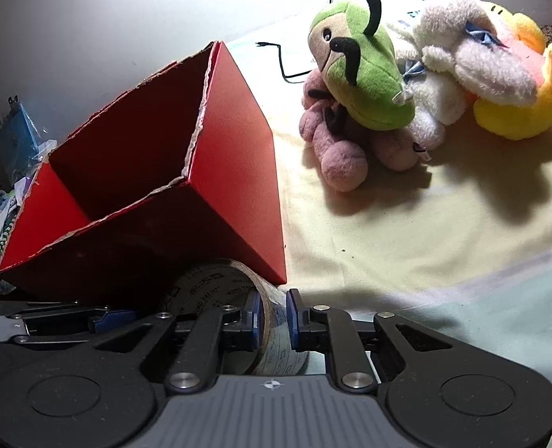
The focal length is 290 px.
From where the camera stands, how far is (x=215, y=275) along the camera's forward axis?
168 mm

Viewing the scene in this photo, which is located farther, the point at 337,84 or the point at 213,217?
the point at 337,84

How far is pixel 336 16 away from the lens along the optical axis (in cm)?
19.7

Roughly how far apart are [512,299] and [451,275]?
0.168 ft

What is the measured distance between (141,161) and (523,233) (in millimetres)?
413

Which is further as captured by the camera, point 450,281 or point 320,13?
point 320,13

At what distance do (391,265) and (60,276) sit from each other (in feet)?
0.878

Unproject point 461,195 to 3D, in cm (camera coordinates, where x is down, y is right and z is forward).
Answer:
(-2.3, 15.1, 20.6)

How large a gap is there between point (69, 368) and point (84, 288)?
21.2cm

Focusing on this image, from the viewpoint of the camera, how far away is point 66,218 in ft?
1.097

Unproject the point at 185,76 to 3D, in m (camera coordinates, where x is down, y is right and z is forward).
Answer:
(-0.150, -0.091, 0.263)

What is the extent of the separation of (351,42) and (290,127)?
16.4 centimetres

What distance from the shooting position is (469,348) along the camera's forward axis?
60mm

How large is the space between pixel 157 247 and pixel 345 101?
174mm

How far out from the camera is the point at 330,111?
250mm

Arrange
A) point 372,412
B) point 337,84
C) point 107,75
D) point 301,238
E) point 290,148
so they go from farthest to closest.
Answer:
point 107,75
point 290,148
point 301,238
point 337,84
point 372,412

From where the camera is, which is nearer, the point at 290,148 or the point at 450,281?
the point at 450,281

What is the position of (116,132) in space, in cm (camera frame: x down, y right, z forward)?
(-11.0, -19.0, 30.6)

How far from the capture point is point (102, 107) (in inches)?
27.65

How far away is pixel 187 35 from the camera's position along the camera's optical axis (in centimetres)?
57.3

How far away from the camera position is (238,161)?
200mm

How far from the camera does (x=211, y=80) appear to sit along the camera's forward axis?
0.611 feet

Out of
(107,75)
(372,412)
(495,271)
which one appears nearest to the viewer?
(372,412)
